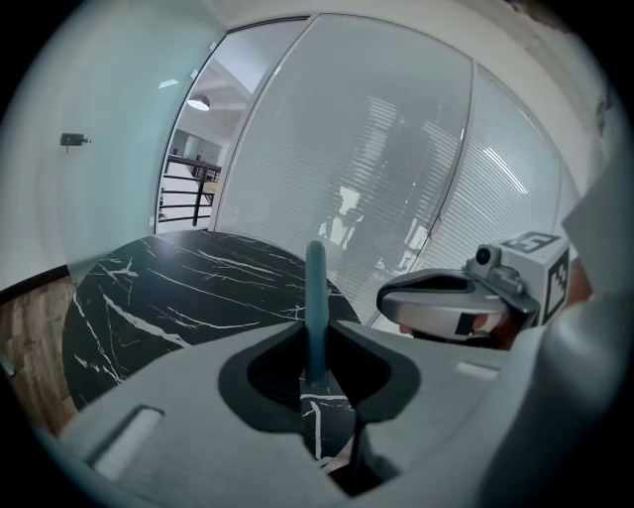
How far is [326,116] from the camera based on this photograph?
22.88 inches

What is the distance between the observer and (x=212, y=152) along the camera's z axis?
2.65 metres

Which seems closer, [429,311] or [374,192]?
[429,311]

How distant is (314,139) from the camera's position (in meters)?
0.62

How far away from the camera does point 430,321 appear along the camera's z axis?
8.4 cm

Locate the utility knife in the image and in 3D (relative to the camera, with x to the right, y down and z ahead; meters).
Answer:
(314, 284), at (-0.001, 0.024, 0.107)

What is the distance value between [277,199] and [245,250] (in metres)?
0.31

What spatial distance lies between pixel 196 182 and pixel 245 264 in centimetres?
230.5

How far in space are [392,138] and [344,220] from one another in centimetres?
46.3

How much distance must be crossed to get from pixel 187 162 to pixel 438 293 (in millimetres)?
2602

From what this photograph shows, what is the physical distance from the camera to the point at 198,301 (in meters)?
0.29

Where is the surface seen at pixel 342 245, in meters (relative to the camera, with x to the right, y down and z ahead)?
(0.132, -0.028, 0.722)

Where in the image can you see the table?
[167, 298]

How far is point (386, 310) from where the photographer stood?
11.1 centimetres

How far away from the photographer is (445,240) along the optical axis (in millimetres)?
607

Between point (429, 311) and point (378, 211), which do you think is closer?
point (429, 311)

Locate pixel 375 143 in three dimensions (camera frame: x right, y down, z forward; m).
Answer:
(0.280, -0.499, 0.572)

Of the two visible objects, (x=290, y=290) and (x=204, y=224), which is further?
(x=204, y=224)

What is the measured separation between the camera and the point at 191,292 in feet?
1.00
